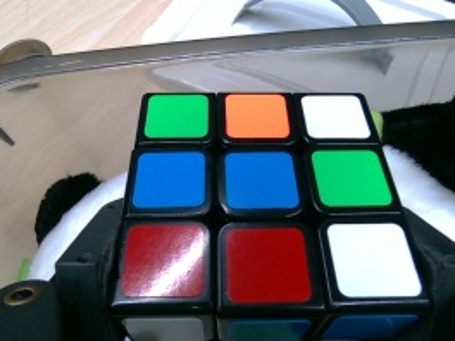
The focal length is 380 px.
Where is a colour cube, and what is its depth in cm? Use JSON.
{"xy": [269, 285], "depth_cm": 6.9}
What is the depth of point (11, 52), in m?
0.312
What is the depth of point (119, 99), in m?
0.142
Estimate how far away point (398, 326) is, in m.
0.073
